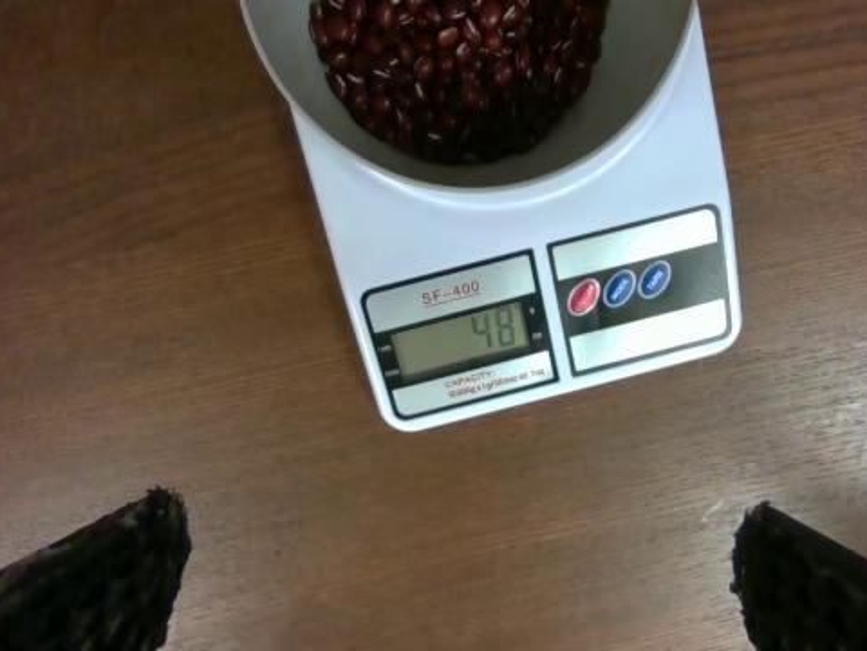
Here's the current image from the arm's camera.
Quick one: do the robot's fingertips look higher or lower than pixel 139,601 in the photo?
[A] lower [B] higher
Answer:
B
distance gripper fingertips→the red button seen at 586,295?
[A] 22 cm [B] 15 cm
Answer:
B
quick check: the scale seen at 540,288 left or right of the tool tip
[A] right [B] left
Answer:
A
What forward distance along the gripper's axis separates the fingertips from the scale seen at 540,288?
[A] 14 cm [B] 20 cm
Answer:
A
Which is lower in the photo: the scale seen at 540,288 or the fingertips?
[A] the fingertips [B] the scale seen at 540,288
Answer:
A
